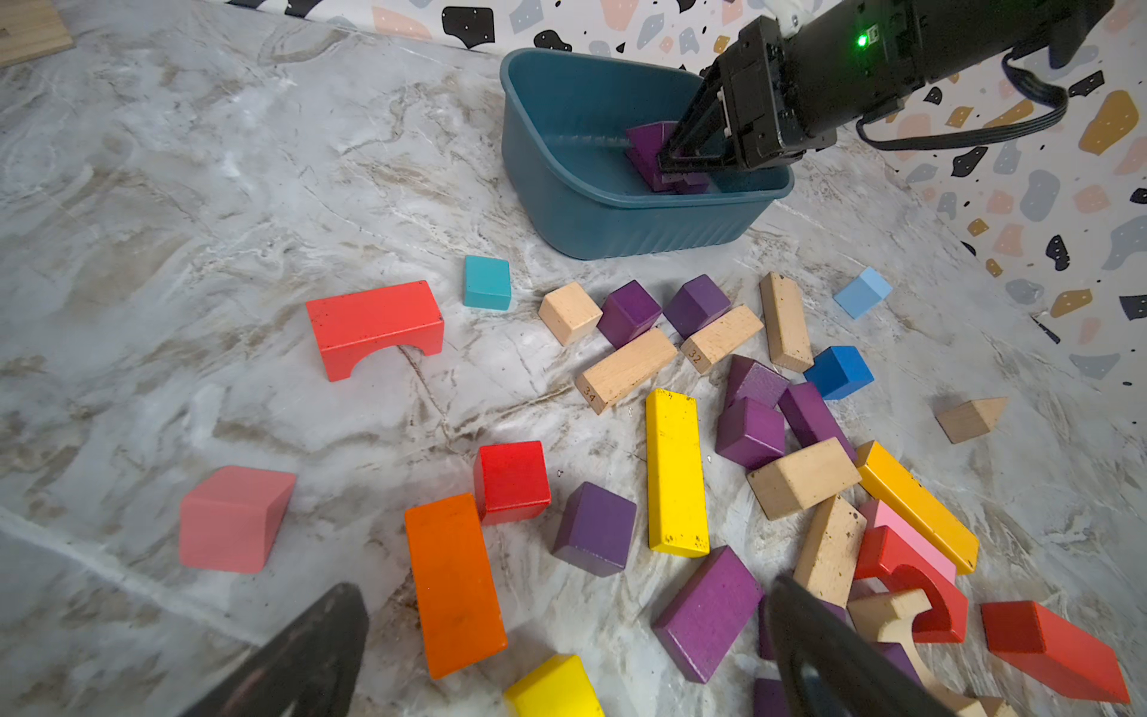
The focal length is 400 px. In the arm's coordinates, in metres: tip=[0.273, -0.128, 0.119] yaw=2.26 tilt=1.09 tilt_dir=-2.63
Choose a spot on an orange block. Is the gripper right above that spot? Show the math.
Orange block: pixel (460, 613)
Spot straight below the gripper: (508, 619)
Error right in the image ~ -0.019 m
Error up in the image ~ 0.001 m
Image right, in the arm's axes = (cos(yaw), sin(yaw)) = (cos(2.26), sin(2.26)) = (-0.636, 0.772)
Image up, in the arm's axes = (-sin(yaw), cos(yaw)) = (-0.772, -0.636)
Move = error right * image right + error up * image up = -0.019 * (-0.636, 0.772) + 0.001 * (-0.772, -0.636) = (0.011, -0.015) m
Target = tip + move = (0.273, -0.128) + (0.011, -0.015) = (0.284, -0.143) m
Distance to move = sqrt(0.011**2 + (-0.015)**2) = 0.019 m
Lined up (within 0.02 m)? 0.019 < 0.02, so yes
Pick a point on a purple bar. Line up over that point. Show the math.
Purple bar: pixel (707, 616)
Spot straight below the gripper: (508, 619)
Error right in the image ~ 0.100 m
Error up in the image ~ 0.003 m
Image right, in the arm's axes = (cos(yaw), sin(yaw)) = (cos(2.26), sin(2.26)) = (-0.636, 0.772)
Image up, in the arm's axes = (-sin(yaw), cos(yaw)) = (-0.772, -0.636)
Move = error right * image right + error up * image up = 0.100 * (-0.636, 0.772) + 0.003 * (-0.772, -0.636) = (-0.066, 0.075) m
Target = tip + move = (0.273, -0.128) + (-0.066, 0.075) = (0.207, -0.053) m
Distance to move = sqrt((-0.066)**2 + 0.075**2) = 0.100 m
Lined up before the move (within 0.02 m)? 0.100 >= 0.02, so no
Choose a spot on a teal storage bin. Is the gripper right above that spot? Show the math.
Teal storage bin: pixel (575, 98)
Spot straight below the gripper: (508, 619)
Error right in the image ~ 0.026 m
Error up in the image ~ 0.368 m
Image right, in the arm's axes = (cos(yaw), sin(yaw)) = (cos(2.26), sin(2.26)) = (-0.636, 0.772)
Image up, in the arm's axes = (-sin(yaw), cos(yaw)) = (-0.772, -0.636)
Move = error right * image right + error up * image up = 0.026 * (-0.636, 0.772) + 0.368 * (-0.772, -0.636) = (-0.301, -0.214) m
Target = tip + move = (0.273, -0.128) + (-0.301, -0.214) = (-0.028, -0.342) m
Distance to move = sqrt((-0.301)**2 + (-0.214)**2) = 0.369 m
Lined up (within 0.02 m)? 0.369 >= 0.02, so no
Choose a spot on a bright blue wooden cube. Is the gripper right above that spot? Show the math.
Bright blue wooden cube: pixel (838, 371)
Spot straight below the gripper: (508, 619)
Error right in the image ~ 0.235 m
Error up in the image ~ 0.151 m
Image right, in the arm's axes = (cos(yaw), sin(yaw)) = (cos(2.26), sin(2.26)) = (-0.636, 0.772)
Image up, in the arm's axes = (-sin(yaw), cos(yaw)) = (-0.772, -0.636)
Move = error right * image right + error up * image up = 0.235 * (-0.636, 0.772) + 0.151 * (-0.772, -0.636) = (-0.266, 0.085) m
Target = tip + move = (0.273, -0.128) + (-0.266, 0.085) = (0.007, -0.043) m
Distance to move = sqrt((-0.266)**2 + 0.085**2) = 0.279 m
Lined up (within 0.02 m)? 0.279 >= 0.02, so no
